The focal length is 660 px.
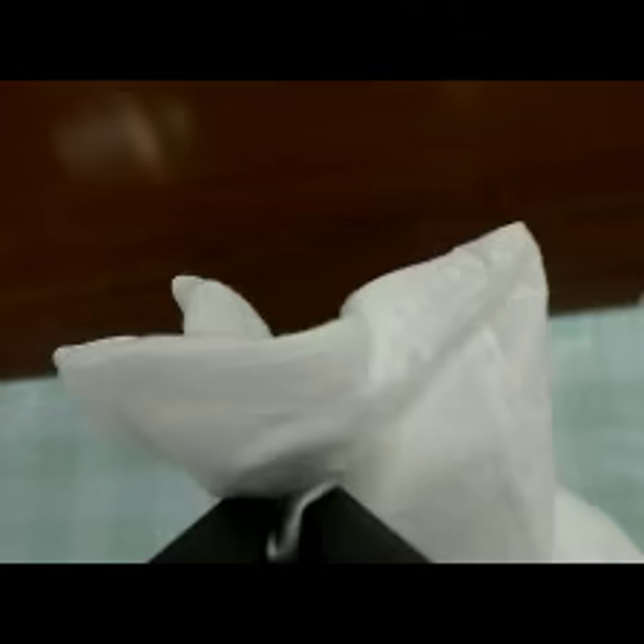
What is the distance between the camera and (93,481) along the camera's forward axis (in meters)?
0.599

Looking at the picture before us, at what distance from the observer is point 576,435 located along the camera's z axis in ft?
1.790

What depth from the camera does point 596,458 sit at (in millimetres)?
532

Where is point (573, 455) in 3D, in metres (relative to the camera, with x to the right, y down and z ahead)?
(0.240, 0.080, 0.540)

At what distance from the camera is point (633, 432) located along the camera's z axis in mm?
540

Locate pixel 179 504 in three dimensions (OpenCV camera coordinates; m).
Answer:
(-0.088, 0.129, 0.579)

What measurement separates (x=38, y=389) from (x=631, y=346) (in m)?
0.547

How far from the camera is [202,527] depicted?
0.485ft

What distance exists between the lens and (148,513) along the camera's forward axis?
0.579 metres

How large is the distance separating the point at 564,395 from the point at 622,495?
9.1cm

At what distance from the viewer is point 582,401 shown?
1.828ft

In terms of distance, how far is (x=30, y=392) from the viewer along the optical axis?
64.9cm

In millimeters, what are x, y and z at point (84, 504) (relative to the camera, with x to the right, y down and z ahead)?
(-175, 132, 592)

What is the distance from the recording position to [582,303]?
60.1 centimetres
